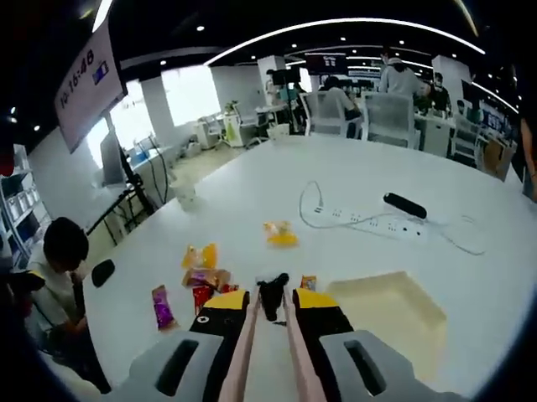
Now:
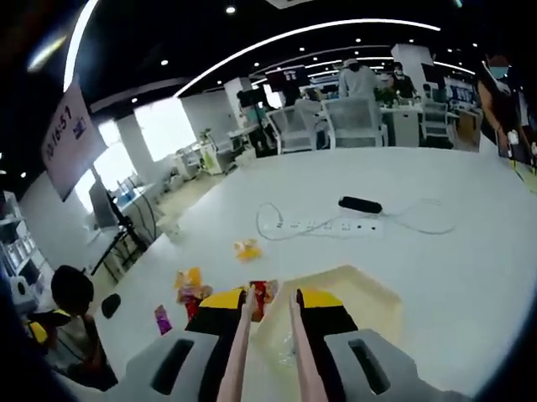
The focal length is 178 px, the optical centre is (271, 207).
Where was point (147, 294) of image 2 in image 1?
[147, 266]
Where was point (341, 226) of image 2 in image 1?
[387, 225]
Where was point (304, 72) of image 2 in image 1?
[343, 61]
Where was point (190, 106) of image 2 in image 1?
[219, 76]
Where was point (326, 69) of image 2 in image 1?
[364, 63]
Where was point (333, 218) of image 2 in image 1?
[379, 214]
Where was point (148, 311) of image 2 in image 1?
[146, 286]
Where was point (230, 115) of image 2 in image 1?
[259, 91]
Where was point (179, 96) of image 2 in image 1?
[209, 65]
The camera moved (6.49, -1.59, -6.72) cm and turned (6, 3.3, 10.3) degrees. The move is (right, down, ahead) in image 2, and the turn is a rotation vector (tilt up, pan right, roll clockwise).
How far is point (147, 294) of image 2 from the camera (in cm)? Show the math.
Match in image 1: (147, 266)
Lens distortion: too large to triangulate
Estimated depth ≈ 36.2 cm
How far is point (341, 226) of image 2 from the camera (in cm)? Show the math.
Match in image 1: (387, 225)
Lens distortion: too large to triangulate
Estimated depth ≈ 38.7 cm
